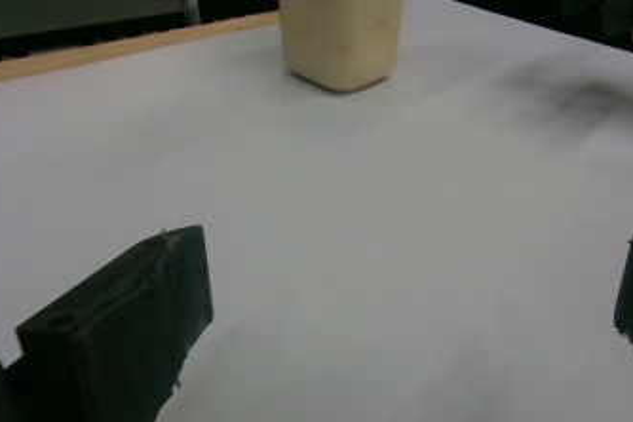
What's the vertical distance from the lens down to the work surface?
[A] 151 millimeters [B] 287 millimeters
A
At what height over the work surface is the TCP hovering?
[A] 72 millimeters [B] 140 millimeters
A
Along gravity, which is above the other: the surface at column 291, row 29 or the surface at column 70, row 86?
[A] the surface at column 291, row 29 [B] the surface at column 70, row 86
A
